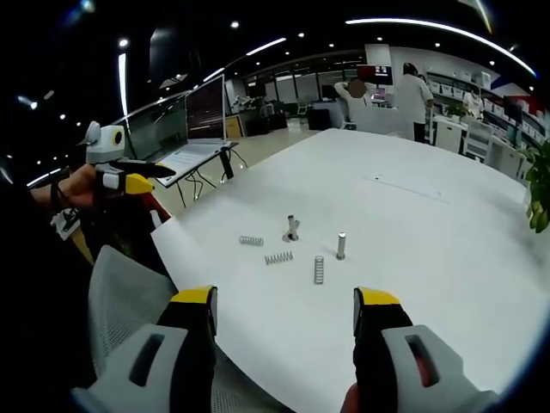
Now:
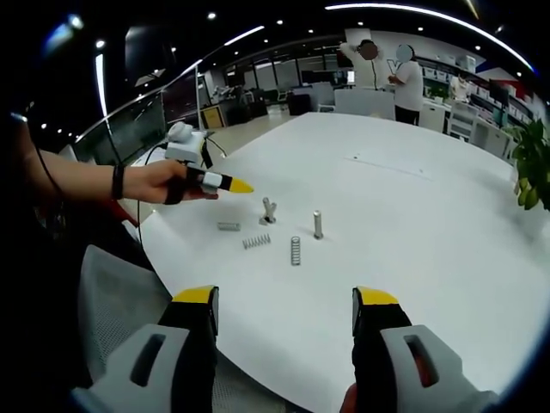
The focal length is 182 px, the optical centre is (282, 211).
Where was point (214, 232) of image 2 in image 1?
[235, 245]
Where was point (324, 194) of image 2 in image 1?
[346, 214]
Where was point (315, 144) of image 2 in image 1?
[337, 162]
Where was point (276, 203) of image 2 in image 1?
[299, 220]
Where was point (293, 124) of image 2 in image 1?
[315, 140]
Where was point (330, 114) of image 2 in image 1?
[351, 132]
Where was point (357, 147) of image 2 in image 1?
[379, 167]
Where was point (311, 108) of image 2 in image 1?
[331, 124]
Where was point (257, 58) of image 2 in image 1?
[278, 69]
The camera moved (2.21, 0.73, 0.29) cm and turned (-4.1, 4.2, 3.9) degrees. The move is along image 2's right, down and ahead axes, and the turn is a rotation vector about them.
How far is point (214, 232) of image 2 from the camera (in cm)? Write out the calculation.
Same point in image 1: (235, 245)
Lens distortion: small
Without the rotation = (235, 245) rotated by (4.1, -4.2, -3.9) degrees = (223, 236)
Shift in x = 223 − 214 = 9 px, too small to triangulate
Depth ≈ 38.0 cm
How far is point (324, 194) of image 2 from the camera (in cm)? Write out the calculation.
Same point in image 1: (346, 214)
Lens distortion: small
Without the rotation = (346, 214) rotated by (4.1, -4.2, -3.9) degrees = (331, 197)
Shift in x = 331 − 324 = 7 px, too small to triangulate
Depth ≈ 41.1 cm
